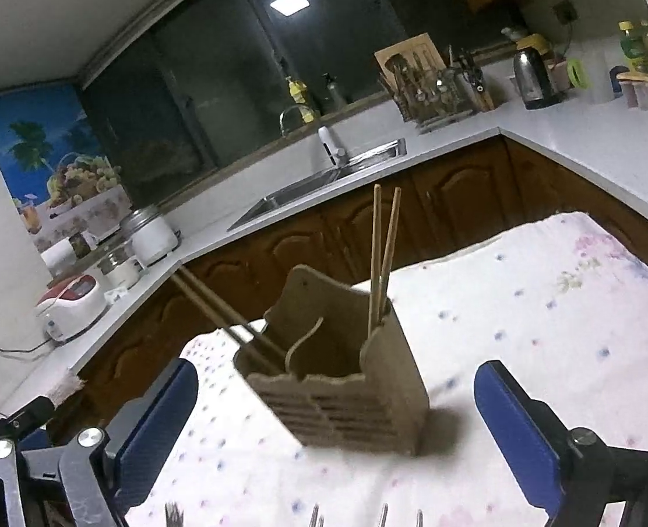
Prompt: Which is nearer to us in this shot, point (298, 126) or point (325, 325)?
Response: point (325, 325)

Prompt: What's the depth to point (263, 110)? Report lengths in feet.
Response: 6.2

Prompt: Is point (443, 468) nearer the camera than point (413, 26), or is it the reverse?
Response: point (443, 468)

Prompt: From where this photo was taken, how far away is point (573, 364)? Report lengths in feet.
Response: 0.9

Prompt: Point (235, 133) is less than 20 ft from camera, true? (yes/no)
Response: Yes.

